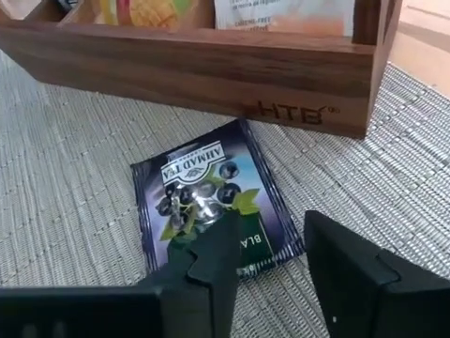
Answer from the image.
> pointing line of jaws within 50mm of the dark sachet at (215,203)
Return a boolean.
true
> Is the dark sachet at (215,203) still farther away than 70mm along the line the tool tip is pointing? Return a boolean.
false
